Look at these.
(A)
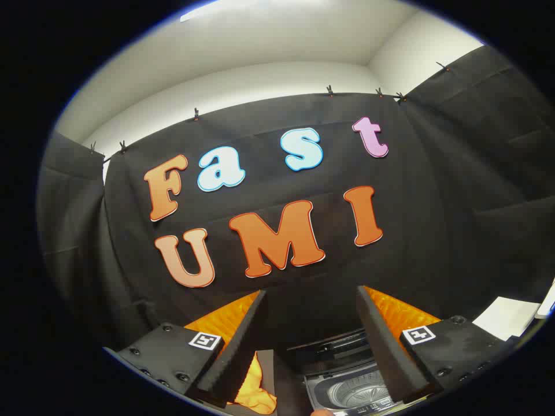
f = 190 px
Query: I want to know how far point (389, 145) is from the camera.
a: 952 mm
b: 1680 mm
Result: a
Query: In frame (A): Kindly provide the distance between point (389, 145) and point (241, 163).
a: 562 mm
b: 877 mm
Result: b
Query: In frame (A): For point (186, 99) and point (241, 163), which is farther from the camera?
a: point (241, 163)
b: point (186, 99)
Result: b
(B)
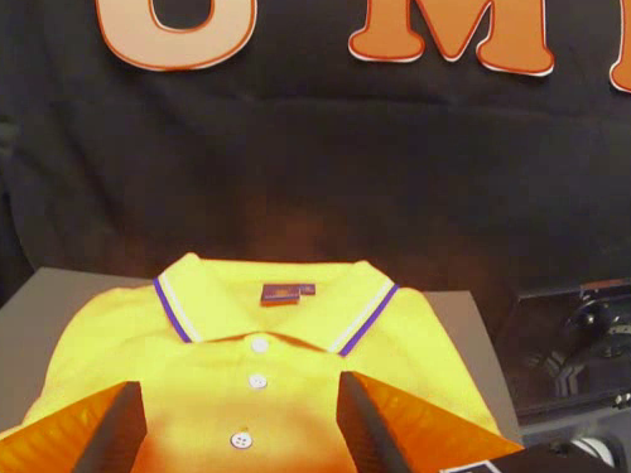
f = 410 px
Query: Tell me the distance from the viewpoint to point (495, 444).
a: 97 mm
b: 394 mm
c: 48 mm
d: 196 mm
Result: a
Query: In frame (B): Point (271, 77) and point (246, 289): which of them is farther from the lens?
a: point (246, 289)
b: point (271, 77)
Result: b
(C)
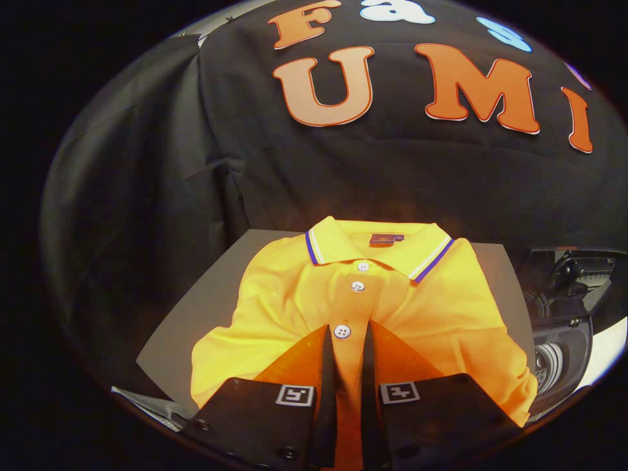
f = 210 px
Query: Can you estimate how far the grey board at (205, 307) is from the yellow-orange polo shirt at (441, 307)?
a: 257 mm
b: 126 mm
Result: a
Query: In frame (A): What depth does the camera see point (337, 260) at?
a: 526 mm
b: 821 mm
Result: b
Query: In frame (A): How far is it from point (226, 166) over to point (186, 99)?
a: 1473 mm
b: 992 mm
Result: b
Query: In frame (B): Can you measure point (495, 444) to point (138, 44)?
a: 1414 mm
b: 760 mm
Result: b
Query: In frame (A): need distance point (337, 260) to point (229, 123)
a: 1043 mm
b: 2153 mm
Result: a
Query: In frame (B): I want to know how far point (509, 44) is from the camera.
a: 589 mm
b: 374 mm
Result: a
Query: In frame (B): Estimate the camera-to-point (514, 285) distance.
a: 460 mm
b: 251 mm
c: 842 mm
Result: c
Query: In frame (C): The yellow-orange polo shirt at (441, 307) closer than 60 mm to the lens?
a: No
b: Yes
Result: a
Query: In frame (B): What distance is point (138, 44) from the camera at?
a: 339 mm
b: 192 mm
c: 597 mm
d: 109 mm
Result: c
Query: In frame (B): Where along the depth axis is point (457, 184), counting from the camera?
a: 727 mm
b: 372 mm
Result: a
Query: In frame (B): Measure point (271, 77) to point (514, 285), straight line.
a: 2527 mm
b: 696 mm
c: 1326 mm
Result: b
